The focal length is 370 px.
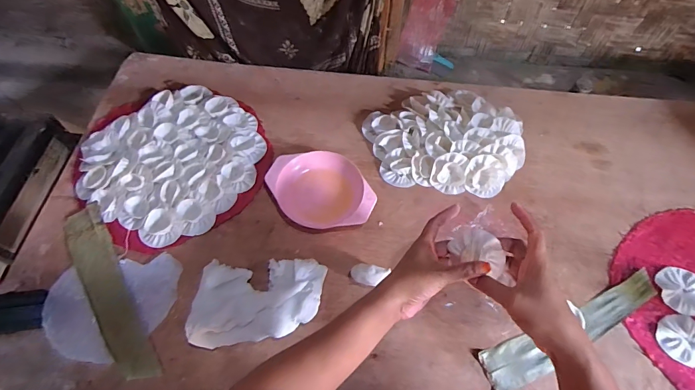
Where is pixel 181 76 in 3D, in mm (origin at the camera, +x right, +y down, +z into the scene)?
(-362, -258, 820)

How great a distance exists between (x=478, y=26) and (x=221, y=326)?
821 mm

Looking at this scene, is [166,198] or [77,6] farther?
[77,6]

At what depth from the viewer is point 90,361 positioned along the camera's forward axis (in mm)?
524

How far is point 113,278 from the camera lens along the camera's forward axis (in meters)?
0.581

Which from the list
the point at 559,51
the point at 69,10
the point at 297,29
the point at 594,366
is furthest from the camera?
the point at 69,10

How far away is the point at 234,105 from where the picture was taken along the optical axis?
0.758 metres

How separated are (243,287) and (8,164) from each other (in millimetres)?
610

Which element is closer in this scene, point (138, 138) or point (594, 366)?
point (594, 366)

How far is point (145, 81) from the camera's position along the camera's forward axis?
2.678 ft

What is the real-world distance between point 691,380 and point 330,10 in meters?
0.823

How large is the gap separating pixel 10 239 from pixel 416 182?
827 millimetres

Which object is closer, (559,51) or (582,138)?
(582,138)

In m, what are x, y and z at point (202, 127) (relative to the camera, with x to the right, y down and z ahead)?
(-0.279, -0.130, 0.721)

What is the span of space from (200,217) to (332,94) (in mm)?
361

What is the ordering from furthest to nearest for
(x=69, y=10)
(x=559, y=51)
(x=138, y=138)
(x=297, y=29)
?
(x=69, y=10)
(x=559, y=51)
(x=297, y=29)
(x=138, y=138)

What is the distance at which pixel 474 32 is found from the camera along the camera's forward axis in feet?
2.893

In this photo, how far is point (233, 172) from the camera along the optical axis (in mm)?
676

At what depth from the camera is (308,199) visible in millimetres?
643

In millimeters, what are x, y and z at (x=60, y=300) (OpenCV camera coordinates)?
(-419, 154, 545)

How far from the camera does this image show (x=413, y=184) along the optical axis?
0.680m

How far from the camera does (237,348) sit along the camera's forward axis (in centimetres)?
54.4

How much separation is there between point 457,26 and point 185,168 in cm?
67.3
